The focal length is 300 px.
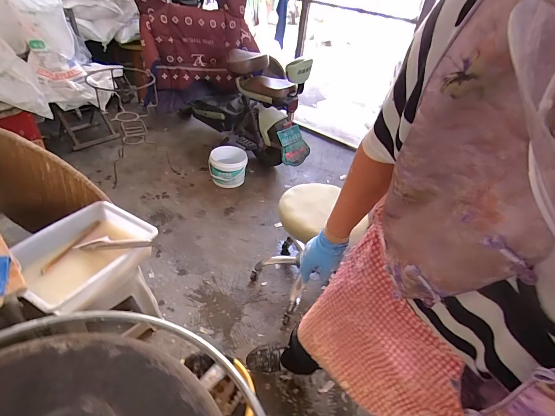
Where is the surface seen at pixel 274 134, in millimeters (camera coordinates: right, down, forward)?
(-17, -469, 1936)

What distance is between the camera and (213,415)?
0.485m

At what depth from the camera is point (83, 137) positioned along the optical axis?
2.287 meters

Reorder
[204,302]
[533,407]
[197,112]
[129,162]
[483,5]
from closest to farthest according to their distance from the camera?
[483,5] → [533,407] → [204,302] → [129,162] → [197,112]

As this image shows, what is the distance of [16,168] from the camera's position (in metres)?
1.062

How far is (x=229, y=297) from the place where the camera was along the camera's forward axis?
1.322m

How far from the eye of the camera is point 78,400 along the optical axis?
1.583 feet

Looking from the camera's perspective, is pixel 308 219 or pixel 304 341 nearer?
pixel 304 341

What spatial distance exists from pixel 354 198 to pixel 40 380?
1.950 feet

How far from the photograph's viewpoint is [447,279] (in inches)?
10.07

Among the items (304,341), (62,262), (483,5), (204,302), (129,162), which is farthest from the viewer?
(129,162)

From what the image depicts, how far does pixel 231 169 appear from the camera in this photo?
1856 mm

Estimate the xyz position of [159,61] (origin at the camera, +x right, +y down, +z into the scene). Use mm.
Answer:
(-780, -968, 2003)

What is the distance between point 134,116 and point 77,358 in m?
1.593

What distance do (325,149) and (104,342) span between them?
6.932 ft

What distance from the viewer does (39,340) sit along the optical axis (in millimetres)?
536

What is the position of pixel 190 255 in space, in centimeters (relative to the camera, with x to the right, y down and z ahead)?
(-42.0, 23.1, 146.9)

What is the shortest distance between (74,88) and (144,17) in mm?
613

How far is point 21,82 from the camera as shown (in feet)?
5.520

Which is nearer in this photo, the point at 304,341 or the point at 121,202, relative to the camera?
the point at 304,341

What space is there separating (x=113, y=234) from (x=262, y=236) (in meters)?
0.746

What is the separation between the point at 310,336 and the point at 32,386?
0.514 metres

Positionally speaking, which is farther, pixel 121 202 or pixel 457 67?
pixel 121 202
